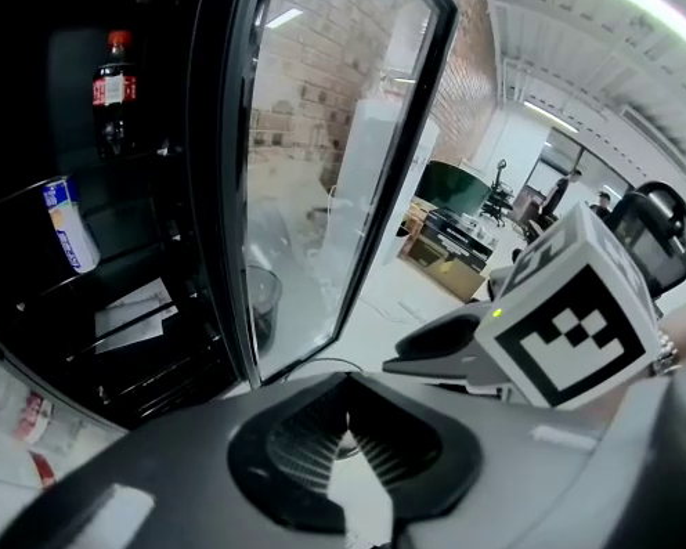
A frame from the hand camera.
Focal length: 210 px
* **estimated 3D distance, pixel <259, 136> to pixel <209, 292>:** 10.1 in.
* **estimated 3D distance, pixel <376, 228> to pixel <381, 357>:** 22.1 in.
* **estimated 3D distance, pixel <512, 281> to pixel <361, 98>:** 13.4 in.
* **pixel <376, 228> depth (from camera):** 19.6 in.
